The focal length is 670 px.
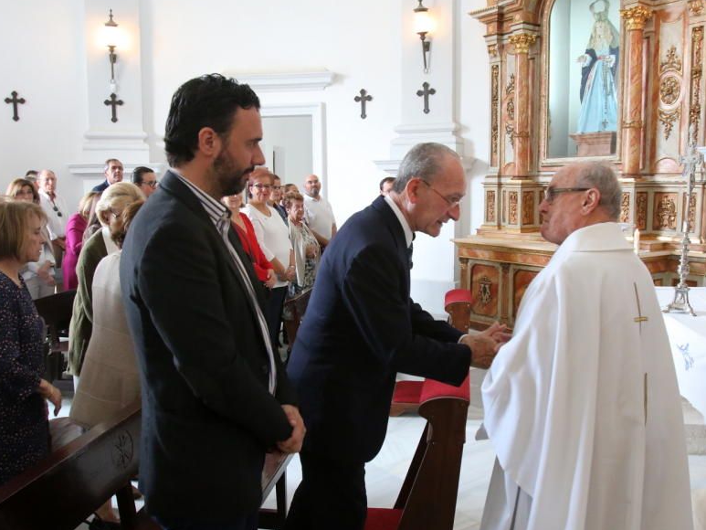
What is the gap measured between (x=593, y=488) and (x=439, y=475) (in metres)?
0.48

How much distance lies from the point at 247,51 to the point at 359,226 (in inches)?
285

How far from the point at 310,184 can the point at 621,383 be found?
17.7 feet

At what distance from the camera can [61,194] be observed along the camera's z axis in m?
8.73

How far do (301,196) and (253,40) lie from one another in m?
3.49

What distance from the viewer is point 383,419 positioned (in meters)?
2.22

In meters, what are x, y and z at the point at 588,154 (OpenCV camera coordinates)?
(2.27, -1.06, 6.41)

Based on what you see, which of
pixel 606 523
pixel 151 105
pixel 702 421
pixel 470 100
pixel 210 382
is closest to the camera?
pixel 210 382

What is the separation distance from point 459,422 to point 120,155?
7588 millimetres

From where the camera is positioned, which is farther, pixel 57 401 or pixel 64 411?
pixel 64 411

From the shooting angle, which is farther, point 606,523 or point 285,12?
point 285,12

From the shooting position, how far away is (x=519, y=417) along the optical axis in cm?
204

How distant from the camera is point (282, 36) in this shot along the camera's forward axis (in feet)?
28.4

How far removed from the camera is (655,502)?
6.81 feet

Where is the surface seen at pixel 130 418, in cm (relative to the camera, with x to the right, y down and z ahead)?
(-75, 51, 227)

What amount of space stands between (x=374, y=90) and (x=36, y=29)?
432cm

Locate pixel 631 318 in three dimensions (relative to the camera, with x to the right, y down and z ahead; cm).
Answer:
(84, 16, 200)

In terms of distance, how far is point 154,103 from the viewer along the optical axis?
29.4ft

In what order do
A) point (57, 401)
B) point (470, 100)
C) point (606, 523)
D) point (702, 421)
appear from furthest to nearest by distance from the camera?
point (470, 100), point (702, 421), point (57, 401), point (606, 523)

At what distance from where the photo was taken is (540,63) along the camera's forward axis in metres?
6.70

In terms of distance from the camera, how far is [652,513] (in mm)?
2091

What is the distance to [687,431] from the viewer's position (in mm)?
3950

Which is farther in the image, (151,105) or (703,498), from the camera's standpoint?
(151,105)
